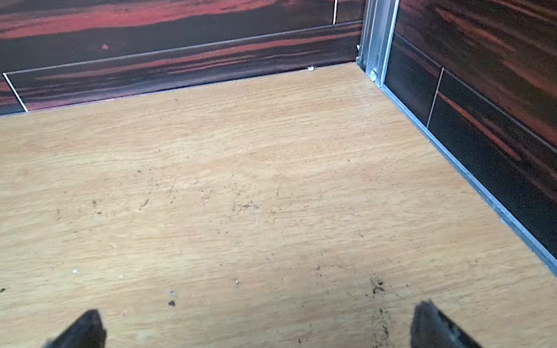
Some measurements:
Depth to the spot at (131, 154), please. Close to 32.9 centimeters.
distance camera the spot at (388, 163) Maybe 31.6 centimeters.
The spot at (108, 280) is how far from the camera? 22.7 centimeters from the camera.
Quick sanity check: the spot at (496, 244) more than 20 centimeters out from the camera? Yep
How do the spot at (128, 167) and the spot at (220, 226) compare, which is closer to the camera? the spot at (220, 226)
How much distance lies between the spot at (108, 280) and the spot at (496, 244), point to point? Around 28.4 centimeters, point to point.
